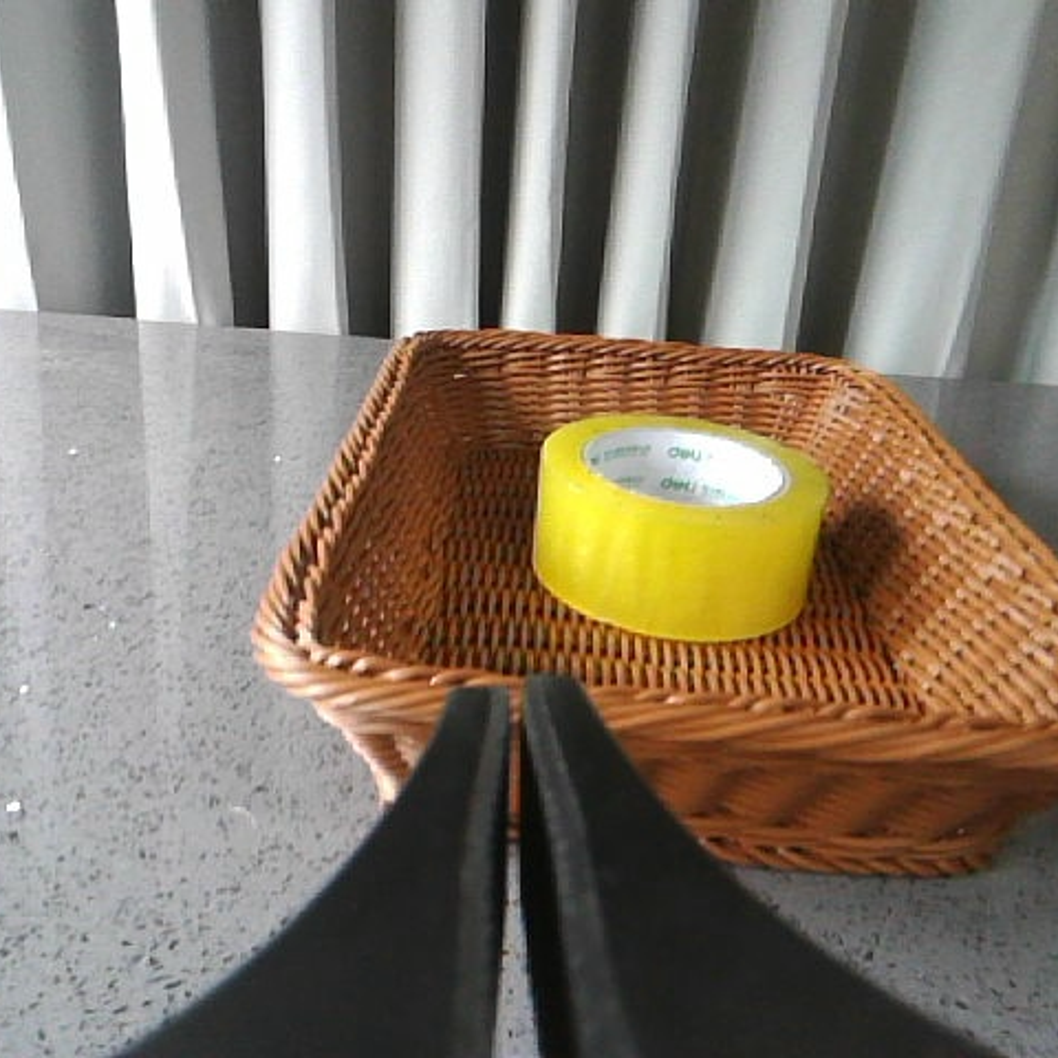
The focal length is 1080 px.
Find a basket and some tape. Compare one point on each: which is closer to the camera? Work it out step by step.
Basket: pixel (358, 660), depth ~ 26.8 cm
Tape: pixel (677, 525), depth ~ 38.1 cm
Depths: 26.8 < 38.1
Closer: basket
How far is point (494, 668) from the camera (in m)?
0.378
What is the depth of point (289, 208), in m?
0.756
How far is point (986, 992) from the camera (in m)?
0.271
